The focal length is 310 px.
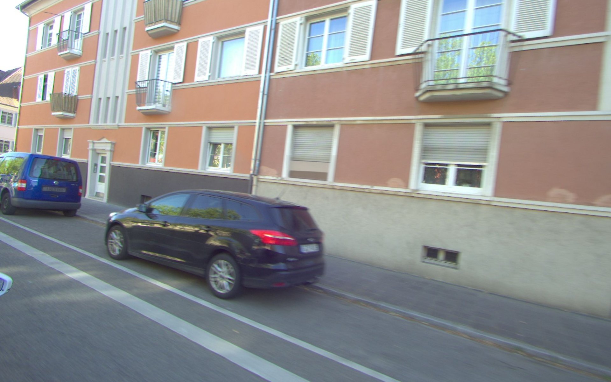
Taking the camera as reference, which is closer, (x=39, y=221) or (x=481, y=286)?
(x=481, y=286)

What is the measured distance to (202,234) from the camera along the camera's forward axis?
471 cm

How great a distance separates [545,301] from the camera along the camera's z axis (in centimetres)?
598

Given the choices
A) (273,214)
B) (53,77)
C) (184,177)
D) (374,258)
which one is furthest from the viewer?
(53,77)

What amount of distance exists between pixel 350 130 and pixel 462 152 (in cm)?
276

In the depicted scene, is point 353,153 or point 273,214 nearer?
point 273,214

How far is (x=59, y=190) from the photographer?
9.43m

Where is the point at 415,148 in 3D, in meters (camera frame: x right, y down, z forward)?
(2.56, -1.16, 7.41)

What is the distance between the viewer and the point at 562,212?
5932 mm

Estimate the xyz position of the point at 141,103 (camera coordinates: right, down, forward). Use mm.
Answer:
(-7003, -3902, 13312)

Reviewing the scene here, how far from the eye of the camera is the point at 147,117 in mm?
13120

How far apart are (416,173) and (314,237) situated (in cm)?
377

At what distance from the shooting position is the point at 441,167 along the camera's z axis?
289 inches

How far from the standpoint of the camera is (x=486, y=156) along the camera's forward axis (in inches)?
268

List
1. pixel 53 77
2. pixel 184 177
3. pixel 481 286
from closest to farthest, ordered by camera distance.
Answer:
pixel 481 286, pixel 184 177, pixel 53 77

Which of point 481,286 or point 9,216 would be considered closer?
point 481,286

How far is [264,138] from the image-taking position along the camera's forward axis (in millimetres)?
9815

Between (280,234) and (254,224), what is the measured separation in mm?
404

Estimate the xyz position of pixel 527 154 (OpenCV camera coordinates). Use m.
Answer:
(4.43, -0.87, 6.31)

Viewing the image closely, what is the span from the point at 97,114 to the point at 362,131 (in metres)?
14.0

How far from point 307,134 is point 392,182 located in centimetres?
295

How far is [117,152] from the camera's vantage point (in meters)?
14.2

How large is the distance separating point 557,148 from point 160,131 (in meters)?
13.0
